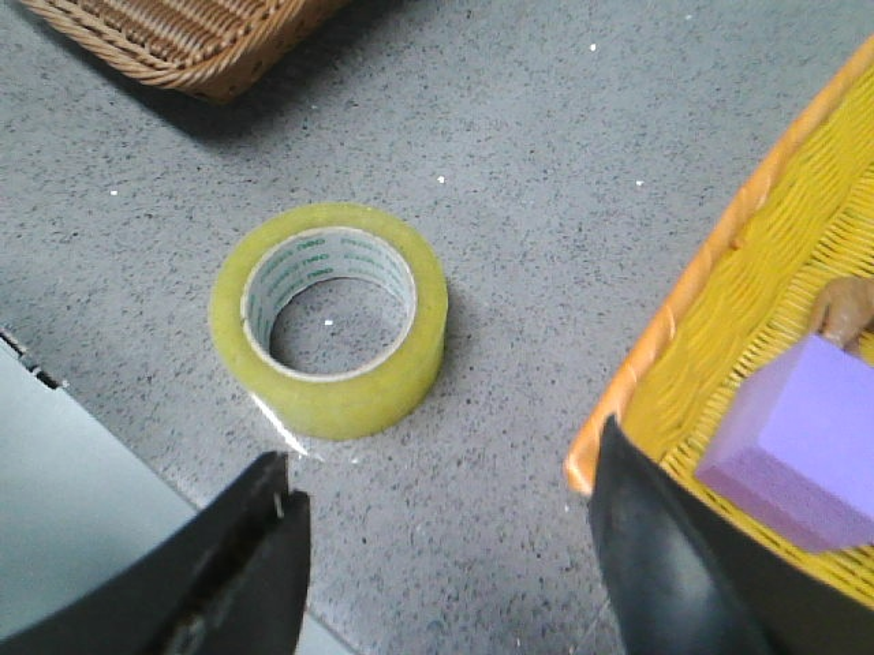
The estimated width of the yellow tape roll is 118 mm.
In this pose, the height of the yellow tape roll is 48 mm.
